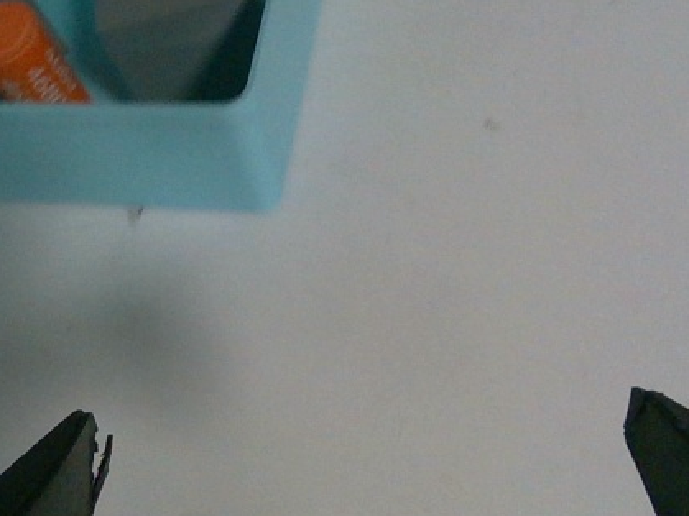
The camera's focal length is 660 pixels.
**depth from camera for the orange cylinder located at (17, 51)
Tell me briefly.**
Maybe 0.347 m.

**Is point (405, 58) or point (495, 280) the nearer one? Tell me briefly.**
point (495, 280)

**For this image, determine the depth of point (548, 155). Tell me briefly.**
About 0.382 m from the camera.

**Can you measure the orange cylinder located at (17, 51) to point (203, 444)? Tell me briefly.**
Just about 0.237 m.

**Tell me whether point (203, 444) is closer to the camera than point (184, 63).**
Yes.

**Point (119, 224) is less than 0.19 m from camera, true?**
No.

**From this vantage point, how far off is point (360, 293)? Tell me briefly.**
About 0.353 m from the camera.

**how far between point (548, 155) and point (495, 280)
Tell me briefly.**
roughly 0.085 m

